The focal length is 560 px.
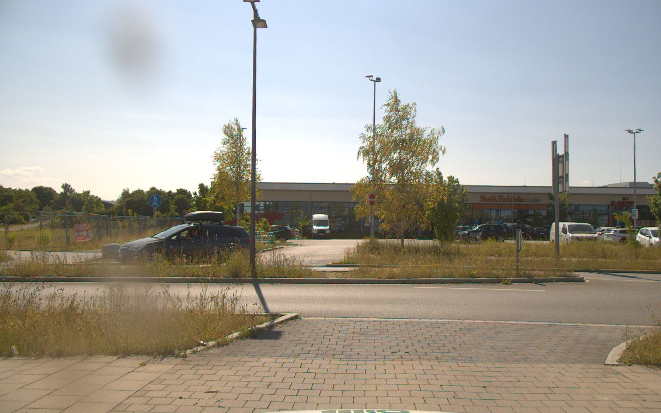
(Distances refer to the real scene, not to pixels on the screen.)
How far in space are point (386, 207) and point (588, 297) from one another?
660 inches

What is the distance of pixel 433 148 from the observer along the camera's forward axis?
2901 cm

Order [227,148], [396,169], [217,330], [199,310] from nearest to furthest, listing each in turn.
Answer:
1. [217,330]
2. [199,310]
3. [396,169]
4. [227,148]

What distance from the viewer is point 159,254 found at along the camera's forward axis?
17.5m

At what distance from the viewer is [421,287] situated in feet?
42.9

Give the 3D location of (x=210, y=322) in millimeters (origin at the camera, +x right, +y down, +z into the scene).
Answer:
(-1729, 1566, 7650)

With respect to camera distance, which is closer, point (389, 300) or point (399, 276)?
point (389, 300)

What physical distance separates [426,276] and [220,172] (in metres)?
18.0

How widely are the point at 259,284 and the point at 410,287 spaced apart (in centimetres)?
364

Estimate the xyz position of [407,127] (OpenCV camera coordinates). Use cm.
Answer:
(383, -390, 2990)

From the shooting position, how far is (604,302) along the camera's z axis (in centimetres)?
1119

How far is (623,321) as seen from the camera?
9248mm

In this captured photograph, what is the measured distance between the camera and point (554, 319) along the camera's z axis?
934 centimetres

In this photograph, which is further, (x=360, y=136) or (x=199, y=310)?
(x=360, y=136)

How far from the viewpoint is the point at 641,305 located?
10918mm

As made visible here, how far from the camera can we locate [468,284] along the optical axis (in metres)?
13.8

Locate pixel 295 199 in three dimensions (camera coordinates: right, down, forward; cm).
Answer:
(-537, -49, 7397)

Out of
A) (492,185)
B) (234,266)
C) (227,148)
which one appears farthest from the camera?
(492,185)

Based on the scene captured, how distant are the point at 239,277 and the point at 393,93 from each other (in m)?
18.1

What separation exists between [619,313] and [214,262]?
391 inches

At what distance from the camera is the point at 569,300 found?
11373mm

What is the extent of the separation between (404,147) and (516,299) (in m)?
17.6

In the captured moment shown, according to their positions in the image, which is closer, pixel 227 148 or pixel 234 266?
pixel 234 266
